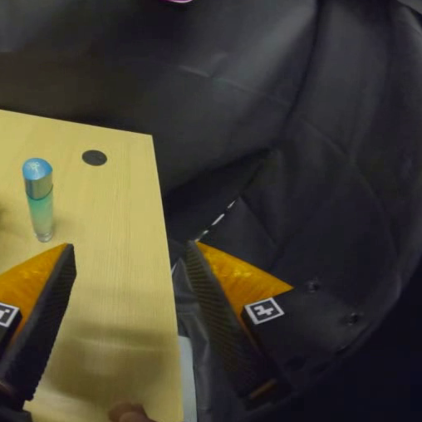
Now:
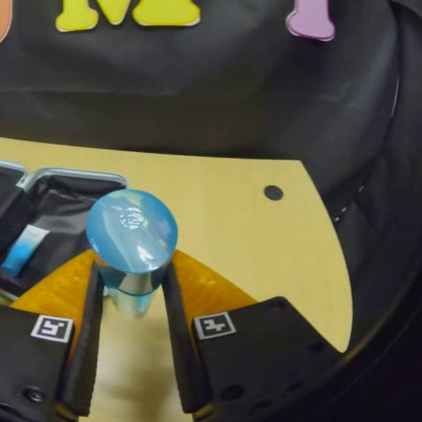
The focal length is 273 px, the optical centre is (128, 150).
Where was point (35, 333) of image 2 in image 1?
on the gripper
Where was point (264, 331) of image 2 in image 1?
on the gripper
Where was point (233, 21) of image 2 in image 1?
out of view
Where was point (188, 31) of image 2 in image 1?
out of view
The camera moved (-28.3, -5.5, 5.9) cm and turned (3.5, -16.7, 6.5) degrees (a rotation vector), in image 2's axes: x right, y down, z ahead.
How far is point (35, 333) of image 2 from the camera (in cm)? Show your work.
Match in image 1: it moves with the camera, so can't triangulate
Depth ≈ 6.1 cm
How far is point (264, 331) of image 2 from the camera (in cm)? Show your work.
Match in image 1: it moves with the camera, so can't triangulate
Depth ≈ 5.7 cm
